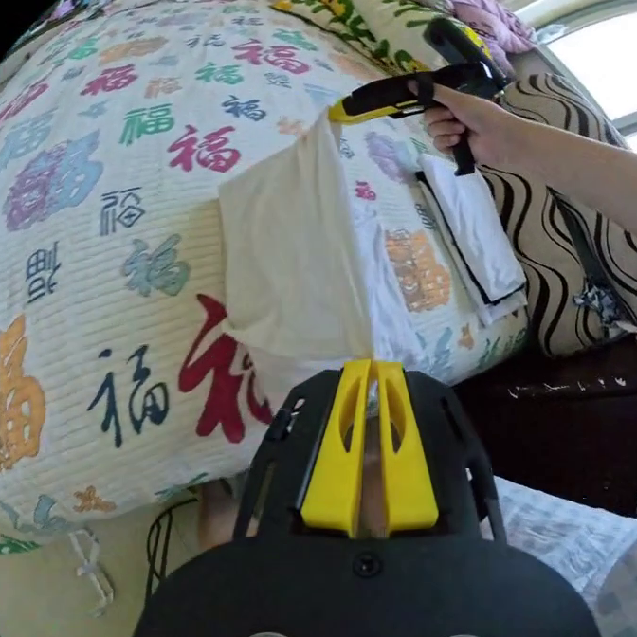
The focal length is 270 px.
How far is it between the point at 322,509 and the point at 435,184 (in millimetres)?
535

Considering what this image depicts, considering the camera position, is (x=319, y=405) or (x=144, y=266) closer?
(x=319, y=405)

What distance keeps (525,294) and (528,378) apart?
245mm

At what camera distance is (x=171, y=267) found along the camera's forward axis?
25.8 cm

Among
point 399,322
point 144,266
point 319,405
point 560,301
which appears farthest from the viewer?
point 560,301

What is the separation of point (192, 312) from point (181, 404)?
0.088 metres

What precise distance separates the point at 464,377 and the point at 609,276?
497 millimetres

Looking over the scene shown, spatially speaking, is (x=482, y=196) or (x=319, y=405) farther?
(x=482, y=196)

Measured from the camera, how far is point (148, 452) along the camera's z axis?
202mm

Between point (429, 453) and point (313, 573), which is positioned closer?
point (313, 573)

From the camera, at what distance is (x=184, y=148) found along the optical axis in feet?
0.970

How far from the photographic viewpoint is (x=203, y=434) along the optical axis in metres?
0.230

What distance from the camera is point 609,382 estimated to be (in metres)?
0.251

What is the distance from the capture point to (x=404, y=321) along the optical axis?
0.343 metres

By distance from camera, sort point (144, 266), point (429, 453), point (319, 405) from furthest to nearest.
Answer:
1. point (144, 266)
2. point (319, 405)
3. point (429, 453)

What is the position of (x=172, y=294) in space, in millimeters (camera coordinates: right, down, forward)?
(-148, -27, 253)

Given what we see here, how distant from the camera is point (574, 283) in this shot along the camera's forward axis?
0.455 metres

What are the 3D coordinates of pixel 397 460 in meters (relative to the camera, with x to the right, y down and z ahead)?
(0.022, 0.041, 0.067)

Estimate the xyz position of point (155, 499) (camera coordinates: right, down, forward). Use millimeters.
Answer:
(-181, 174, 211)

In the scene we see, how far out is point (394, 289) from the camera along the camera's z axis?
1.177 feet

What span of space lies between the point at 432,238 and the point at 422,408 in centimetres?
44.2

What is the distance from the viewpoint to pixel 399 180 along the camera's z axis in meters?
0.456

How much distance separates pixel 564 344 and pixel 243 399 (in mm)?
729
